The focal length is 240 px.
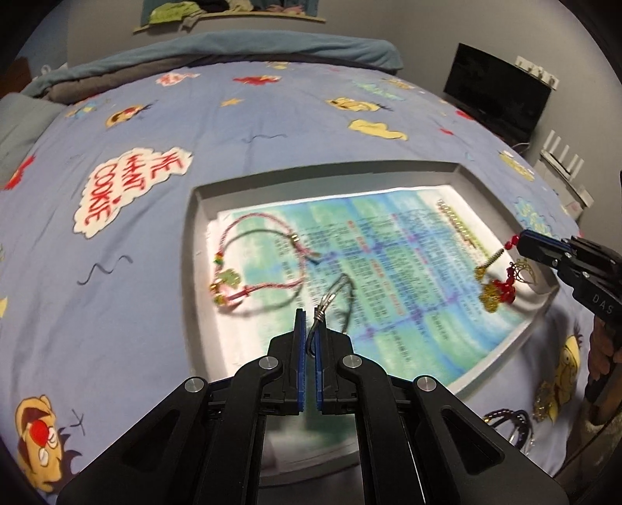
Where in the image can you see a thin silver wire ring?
(321, 312)

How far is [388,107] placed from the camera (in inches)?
17.97

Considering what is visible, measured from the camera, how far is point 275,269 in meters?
0.16

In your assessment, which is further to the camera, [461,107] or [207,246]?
[461,107]

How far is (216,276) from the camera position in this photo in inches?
5.94

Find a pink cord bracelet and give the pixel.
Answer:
[256, 264]

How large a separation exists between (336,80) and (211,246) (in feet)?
2.22

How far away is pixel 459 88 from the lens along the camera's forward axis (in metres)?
1.08

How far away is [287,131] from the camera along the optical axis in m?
0.29

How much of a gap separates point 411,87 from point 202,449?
1.08m

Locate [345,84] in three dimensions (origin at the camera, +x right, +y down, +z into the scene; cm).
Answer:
(9.6, -48.8, 54.5)

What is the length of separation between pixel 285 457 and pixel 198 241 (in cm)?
14.5

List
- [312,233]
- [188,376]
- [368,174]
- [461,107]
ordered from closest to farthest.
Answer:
[188,376], [312,233], [368,174], [461,107]

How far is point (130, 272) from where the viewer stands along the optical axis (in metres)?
0.14

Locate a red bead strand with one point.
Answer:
(501, 285)

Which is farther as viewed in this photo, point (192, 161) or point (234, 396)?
point (192, 161)

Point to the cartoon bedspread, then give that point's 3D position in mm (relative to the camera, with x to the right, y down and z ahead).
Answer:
[116,272], at (-150, 12, 139)

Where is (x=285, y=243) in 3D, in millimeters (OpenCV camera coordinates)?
(-19, -10, 177)

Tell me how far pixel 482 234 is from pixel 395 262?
0.13m

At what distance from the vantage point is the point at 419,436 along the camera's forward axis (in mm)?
51

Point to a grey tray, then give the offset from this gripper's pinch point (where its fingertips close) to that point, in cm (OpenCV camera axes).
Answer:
(202, 232), offset (-8.0, -5.3, 3.4)

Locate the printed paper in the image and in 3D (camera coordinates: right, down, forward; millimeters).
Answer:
[388,248], at (63, -6, 186)

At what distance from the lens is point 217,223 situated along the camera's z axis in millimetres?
179
